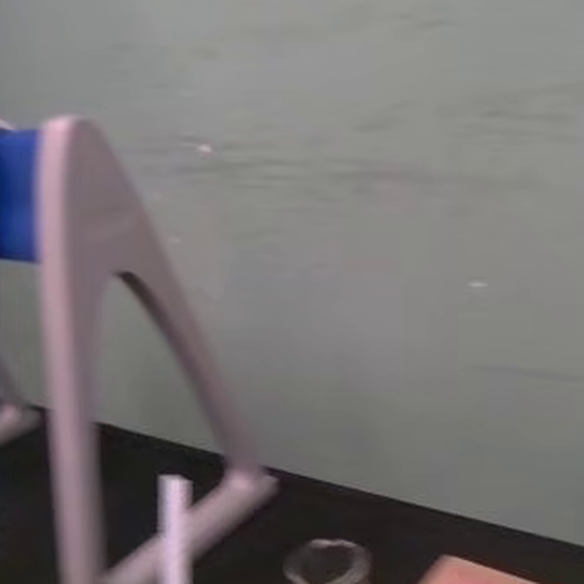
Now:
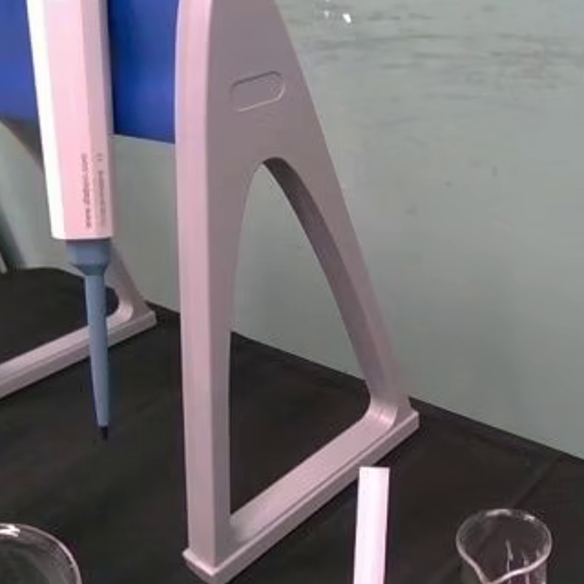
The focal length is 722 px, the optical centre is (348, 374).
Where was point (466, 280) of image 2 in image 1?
[327, 366]
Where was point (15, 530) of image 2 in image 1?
out of view
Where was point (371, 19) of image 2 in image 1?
[224, 148]
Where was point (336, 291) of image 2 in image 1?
[189, 376]
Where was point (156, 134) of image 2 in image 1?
[26, 256]
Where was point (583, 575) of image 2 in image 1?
out of view
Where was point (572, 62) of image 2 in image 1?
[390, 180]
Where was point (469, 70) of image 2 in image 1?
[310, 188]
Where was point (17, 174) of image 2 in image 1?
out of view
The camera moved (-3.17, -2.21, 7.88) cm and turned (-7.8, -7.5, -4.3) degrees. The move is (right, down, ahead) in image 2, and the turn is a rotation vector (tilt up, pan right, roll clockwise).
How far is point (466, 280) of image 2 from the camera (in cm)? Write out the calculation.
In image 1: (327, 366)
Lens distortion: small
With the camera's turn undone = (327, 366) rotated by (7.8, 7.5, 4.3) degrees = (427, 269)
Disparity in x = 427 - 466 = -39 px
Pixels from centre = 427 - 348 = 79 px
Depth = (focal length * move right - pixels from centre * move ahead) / disparity = (722 * (-3.17) - 79 * 7.88) / (-39) = (-2288.74 - 622.52) / (-39) = -2911.26 / (-39) = 74.6 cm
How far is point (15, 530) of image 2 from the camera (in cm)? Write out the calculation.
In image 1: out of view, so can't triangulate
Depth: about 23.7 cm
